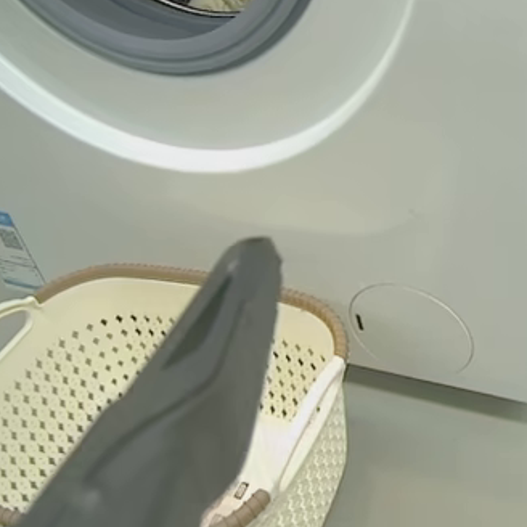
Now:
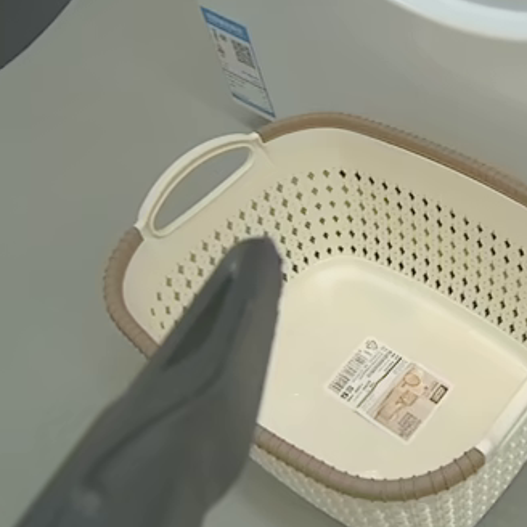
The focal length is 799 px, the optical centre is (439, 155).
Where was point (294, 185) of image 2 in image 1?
[76, 339]
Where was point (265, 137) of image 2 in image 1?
[41, 298]
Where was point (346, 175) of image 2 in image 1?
[123, 320]
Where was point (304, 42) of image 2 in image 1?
[64, 217]
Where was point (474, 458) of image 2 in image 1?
[260, 498]
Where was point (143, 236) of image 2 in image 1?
out of view
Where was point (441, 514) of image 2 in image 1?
out of view
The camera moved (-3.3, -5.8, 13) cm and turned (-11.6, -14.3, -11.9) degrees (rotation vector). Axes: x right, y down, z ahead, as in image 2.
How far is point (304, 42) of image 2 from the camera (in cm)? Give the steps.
In image 1: (64, 217)
Lens distortion: small
Without the rotation = (64, 217) rotated by (11.6, 14.3, 11.9) degrees = (294, 2)
Parallax in y = 2 - 42 = -40 px
Pixels from centre = 2 - 155 = -153 px
Depth = (focal length * move down - pixels from centre * move ahead) / parallax = (799 * (-5.8) - (-153) * 13) / (-40) = (-4634.2 - (-1989)) / (-40) = -2645.2 / (-40) = 66.1 cm
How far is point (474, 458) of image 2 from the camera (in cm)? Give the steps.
In image 1: (260, 498)
Lens distortion: small
Without the rotation = (260, 498) rotated by (11.6, 14.3, 11.9) degrees = (421, 293)
Parallax in y = 293 - 458 = -165 px
Pixels from centre = 293 - 155 = 138 px
Depth = (focal length * move down - pixels from centre * move ahead) / parallax = (799 * (-5.8) - 138 * 13) / (-165) = (-4634.2 - 1794) / (-165) = -6428.2 / (-165) = 39.0 cm
